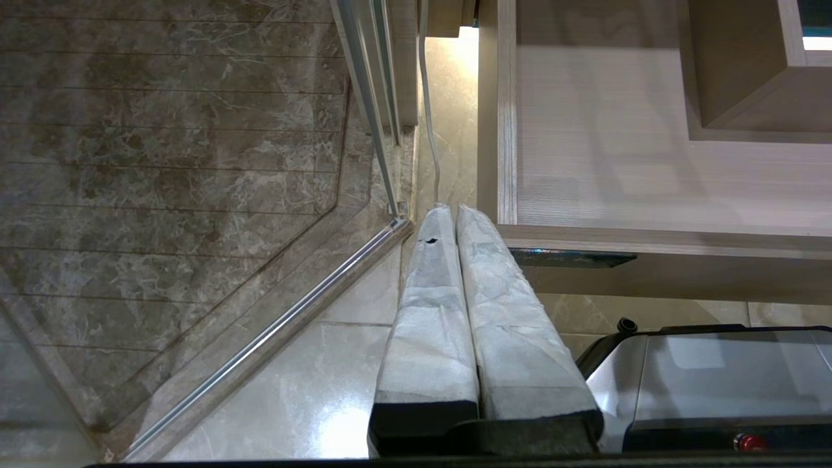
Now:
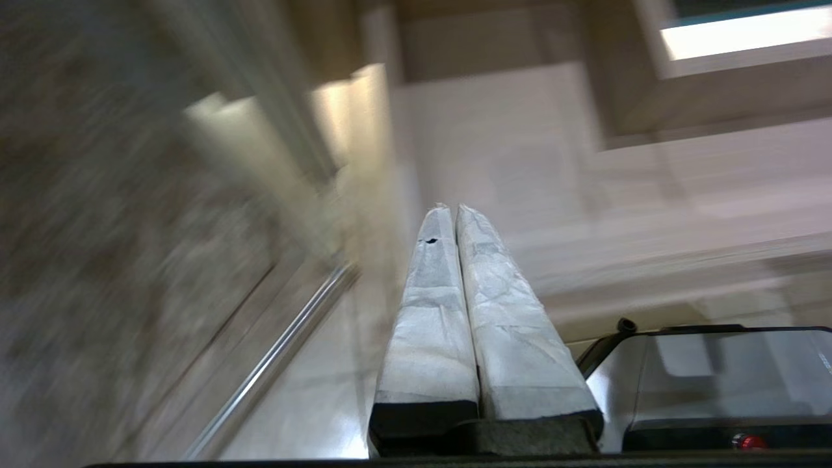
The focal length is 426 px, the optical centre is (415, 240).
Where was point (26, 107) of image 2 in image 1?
[128, 21]
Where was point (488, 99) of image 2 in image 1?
[588, 71]
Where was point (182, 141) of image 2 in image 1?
[266, 76]
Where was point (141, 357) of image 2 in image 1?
[196, 269]
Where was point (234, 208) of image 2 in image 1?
[305, 148]
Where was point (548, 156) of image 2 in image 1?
[639, 137]
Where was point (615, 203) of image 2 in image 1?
[698, 193]
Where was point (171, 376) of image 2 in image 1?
[221, 292]
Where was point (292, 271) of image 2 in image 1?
[351, 216]
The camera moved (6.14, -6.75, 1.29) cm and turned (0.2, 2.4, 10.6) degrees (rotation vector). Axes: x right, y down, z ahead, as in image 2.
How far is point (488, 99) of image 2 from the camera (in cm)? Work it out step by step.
Same point in image 1: (588, 71)
Lens distortion: small
Corrected for the turn = (588, 71) rotated by (-0.2, -2.4, -10.6) degrees = (534, 48)
Disparity in y = 48 - 99 = -51 px
Pixels from centre = 48 - 240 = -192 px
Depth = (focal length * move down - pixels from centre * move ahead) / disparity = (426 * (-6.75) - (-192) * 1.29) / (-51) = (-2875.5 - (-247.68)) / (-51) = -2627.82 / (-51) = 51.5 cm
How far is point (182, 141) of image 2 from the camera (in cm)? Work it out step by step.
Same point in image 1: (266, 76)
Lens distortion: small
Corrected for the turn = (266, 76) rotated by (-0.2, -2.4, -10.6) degrees = (218, 107)
Disparity in x = 218 - 182 = 36 px
Pixels from centre = 218 - 415 = -197 px
Depth = (focal length * move right - pixels from centre * move ahead) / disparity = (426 * 6.14 - (-197) * 1.29) / 36 = (2615.64 - (-254.13)) / 36 = 2869.77 / 36 = 79.7 cm
